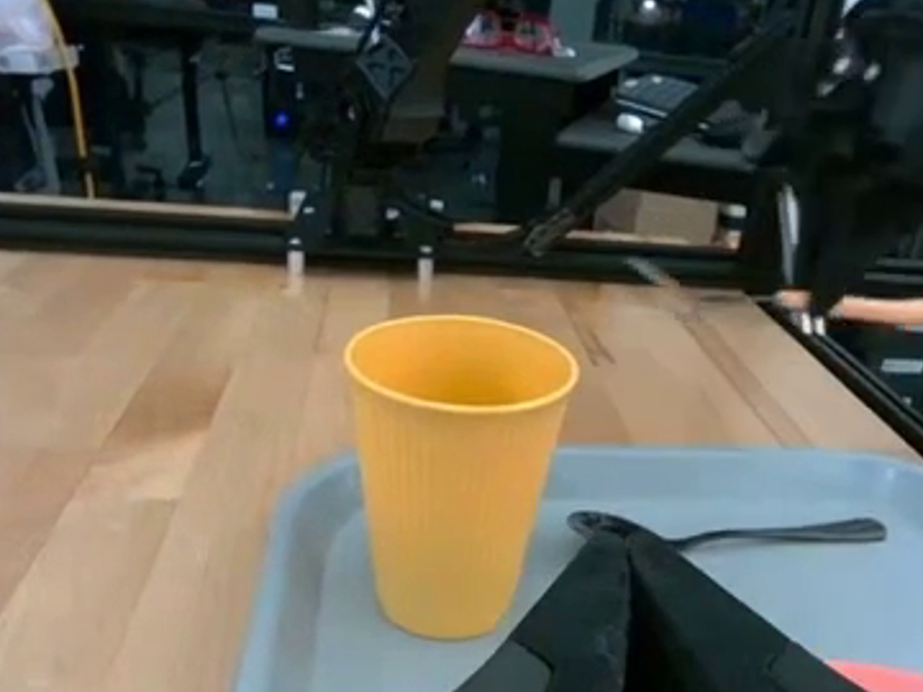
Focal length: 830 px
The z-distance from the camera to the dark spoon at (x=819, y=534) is sixteen inches.
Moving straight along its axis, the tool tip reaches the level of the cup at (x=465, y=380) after nine inches.
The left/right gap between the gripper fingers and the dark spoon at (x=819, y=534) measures five inches right.
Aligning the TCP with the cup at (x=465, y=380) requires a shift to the left.
